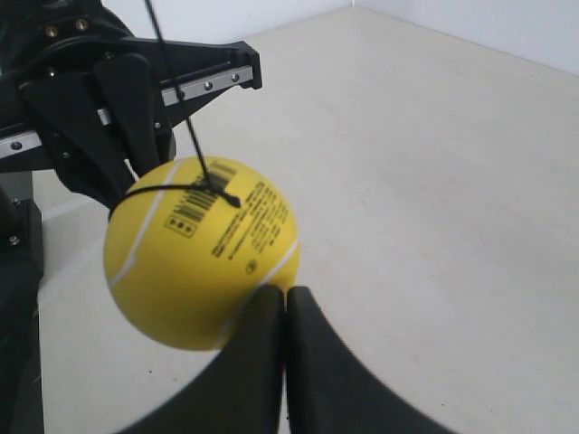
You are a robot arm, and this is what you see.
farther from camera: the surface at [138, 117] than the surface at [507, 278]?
No
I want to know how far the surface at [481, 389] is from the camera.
28.2 cm
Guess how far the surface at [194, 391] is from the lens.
7.0 cm
